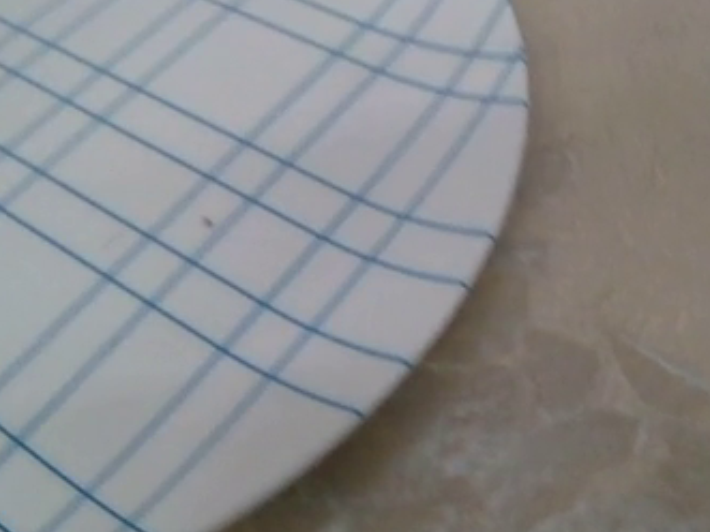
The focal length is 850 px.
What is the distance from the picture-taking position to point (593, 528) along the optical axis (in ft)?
0.465

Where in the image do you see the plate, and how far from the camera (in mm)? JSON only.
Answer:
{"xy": [84, 185], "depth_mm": 192}

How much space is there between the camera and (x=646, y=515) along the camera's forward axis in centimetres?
14.2

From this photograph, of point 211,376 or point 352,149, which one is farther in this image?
point 352,149

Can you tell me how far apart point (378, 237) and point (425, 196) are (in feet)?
0.045

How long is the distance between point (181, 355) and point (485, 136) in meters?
0.079

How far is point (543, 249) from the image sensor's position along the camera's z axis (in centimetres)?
17.6

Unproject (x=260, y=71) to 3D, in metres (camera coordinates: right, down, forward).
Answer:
(-0.023, -0.048, 0.208)

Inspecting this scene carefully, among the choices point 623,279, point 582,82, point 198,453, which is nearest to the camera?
point 198,453

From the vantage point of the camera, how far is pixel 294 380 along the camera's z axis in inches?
6.04

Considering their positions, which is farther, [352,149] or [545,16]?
[545,16]

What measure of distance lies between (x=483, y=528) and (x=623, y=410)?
0.034 metres

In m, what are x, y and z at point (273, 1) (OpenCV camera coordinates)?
(-0.021, -0.070, 0.224)

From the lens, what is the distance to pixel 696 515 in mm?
141

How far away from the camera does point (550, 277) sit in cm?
17.2

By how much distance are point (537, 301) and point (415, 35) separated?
79mm

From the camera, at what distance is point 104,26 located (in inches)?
8.84

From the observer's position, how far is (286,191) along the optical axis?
18.4 cm
